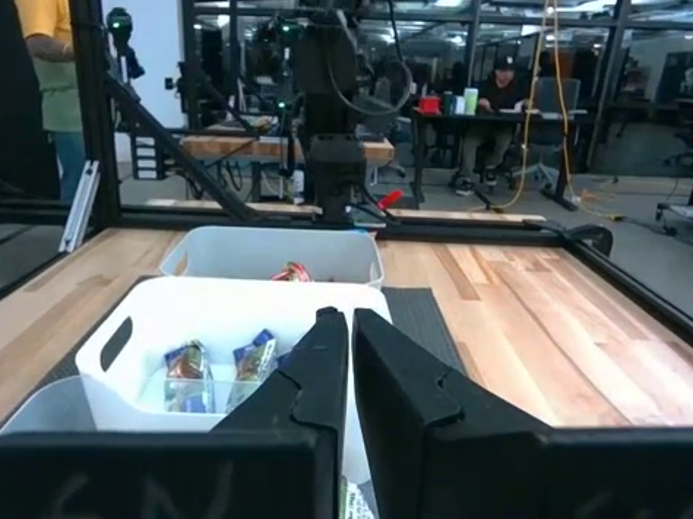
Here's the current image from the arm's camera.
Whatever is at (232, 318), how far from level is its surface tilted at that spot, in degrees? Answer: ~89°.
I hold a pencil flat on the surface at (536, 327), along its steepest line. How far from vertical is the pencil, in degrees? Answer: ~90°.
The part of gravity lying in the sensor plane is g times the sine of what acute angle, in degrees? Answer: ~68°.
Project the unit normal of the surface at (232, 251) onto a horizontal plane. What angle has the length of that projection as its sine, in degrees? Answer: ~88°.
